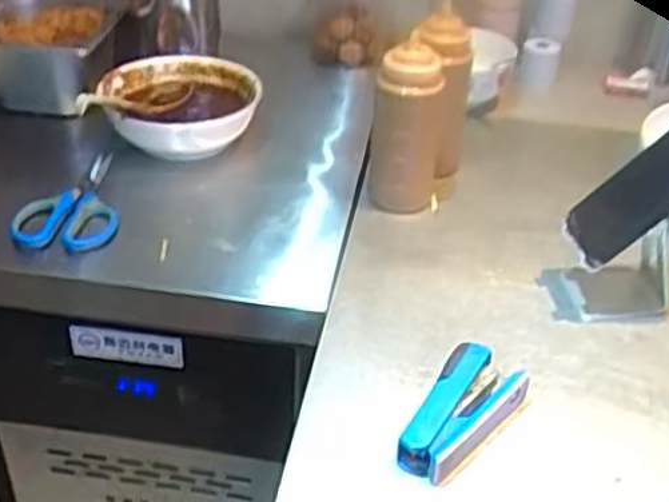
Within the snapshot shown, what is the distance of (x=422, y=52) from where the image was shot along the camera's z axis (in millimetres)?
872

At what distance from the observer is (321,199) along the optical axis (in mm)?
905

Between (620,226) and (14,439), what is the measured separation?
2.149ft

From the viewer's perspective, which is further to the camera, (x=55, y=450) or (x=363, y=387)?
(x=55, y=450)

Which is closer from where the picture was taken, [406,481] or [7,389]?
[406,481]

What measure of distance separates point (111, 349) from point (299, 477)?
276 mm

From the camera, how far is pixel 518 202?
3.192 ft

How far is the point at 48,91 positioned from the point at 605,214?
24.57 inches

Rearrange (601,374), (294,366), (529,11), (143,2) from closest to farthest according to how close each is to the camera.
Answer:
1. (601,374)
2. (294,366)
3. (143,2)
4. (529,11)

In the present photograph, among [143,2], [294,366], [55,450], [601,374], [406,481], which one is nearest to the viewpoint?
[406,481]

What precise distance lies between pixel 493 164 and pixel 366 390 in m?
0.424

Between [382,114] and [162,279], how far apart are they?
268 millimetres

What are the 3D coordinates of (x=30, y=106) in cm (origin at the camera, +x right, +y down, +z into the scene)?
(-35.3, -16.8, 101.7)

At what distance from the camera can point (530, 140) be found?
3.638ft

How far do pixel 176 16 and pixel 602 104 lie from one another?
1.930 feet

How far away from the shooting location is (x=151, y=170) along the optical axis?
0.942 m

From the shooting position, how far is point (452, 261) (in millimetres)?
846

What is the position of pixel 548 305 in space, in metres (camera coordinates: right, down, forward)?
(0.194, 0.049, 0.798)

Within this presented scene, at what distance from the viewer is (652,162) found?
740 mm

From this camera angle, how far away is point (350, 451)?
662 mm

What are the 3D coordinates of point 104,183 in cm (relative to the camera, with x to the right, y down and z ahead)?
(-23.9, -7.0, 91.4)

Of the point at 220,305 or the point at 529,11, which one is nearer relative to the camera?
the point at 220,305

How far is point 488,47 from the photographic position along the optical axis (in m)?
1.085
